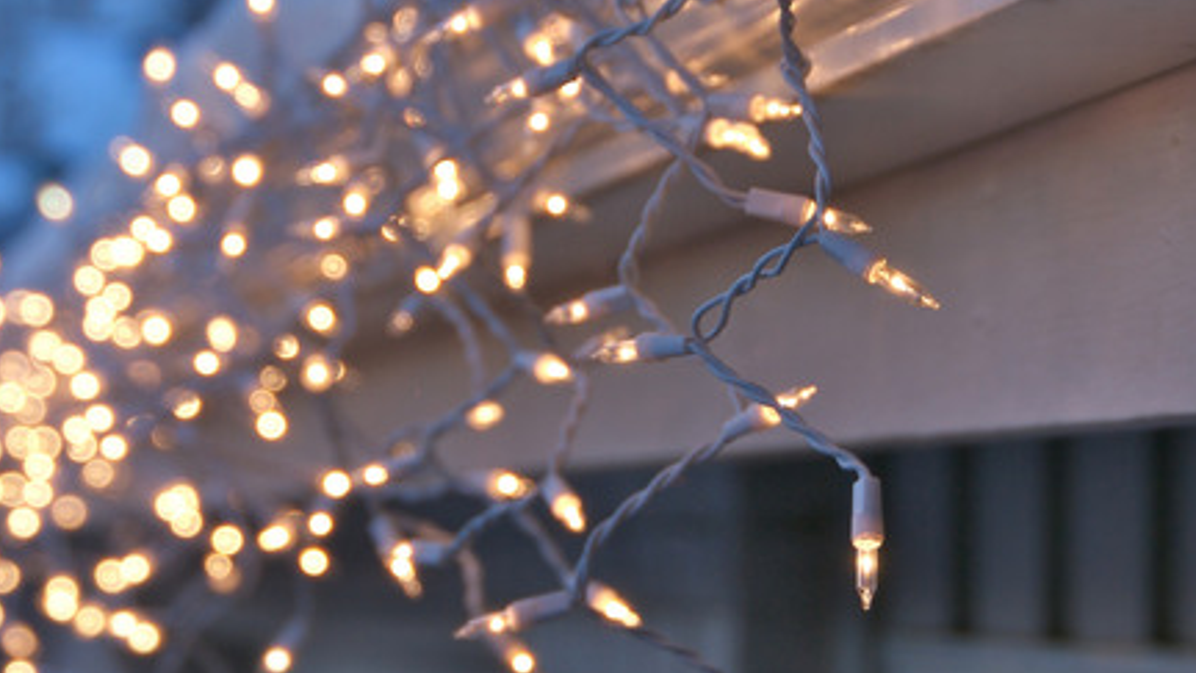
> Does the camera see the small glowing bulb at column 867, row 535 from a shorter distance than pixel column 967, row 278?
Yes
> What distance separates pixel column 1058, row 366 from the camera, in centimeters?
109.0 cm
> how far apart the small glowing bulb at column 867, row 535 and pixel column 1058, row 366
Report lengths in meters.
0.227 m
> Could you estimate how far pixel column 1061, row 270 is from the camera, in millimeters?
1088 mm
